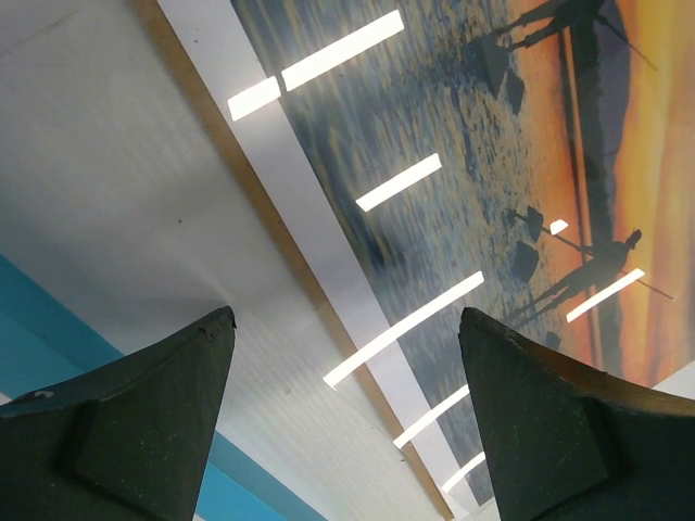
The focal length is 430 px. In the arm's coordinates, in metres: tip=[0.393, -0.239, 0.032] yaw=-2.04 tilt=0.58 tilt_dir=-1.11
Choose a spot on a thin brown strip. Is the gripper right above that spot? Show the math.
Thin brown strip: pixel (272, 217)
Going straight down, the gripper lands at: (335, 302)
Error right in the picture ≈ -0.021 m
Error up in the picture ≈ 0.035 m
Picture right, in the arm's axes = (cos(yaw), sin(yaw)) = (cos(-2.04), sin(-2.04)) = (-0.452, -0.892)
Picture up, in the arm's axes = (-sin(yaw), cos(yaw)) = (0.892, -0.452)
Move = error right * picture right + error up * picture up = -0.021 * (-0.452, -0.892) + 0.035 * (0.892, -0.452) = (0.041, 0.003) m
Goal = tip + move = (0.393, -0.239) + (0.041, 0.003) = (0.434, -0.236) m
Distance to move = sqrt(0.041^2 + 0.003^2) = 0.041 m
Lined up (within 0.02 m)? 0.041 >= 0.02, so no
